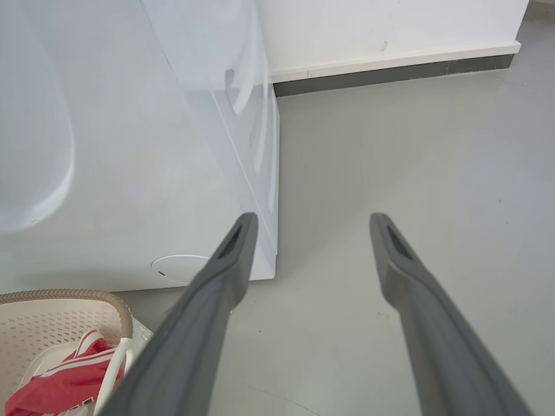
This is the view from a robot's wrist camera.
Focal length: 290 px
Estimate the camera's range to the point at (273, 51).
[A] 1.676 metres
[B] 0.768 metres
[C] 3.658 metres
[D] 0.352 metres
[B] 0.768 metres
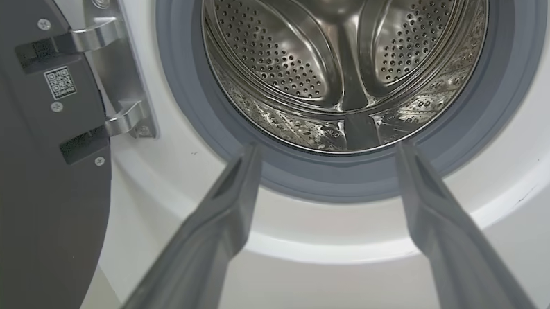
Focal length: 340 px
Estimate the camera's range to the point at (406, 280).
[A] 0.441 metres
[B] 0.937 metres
[A] 0.441 metres
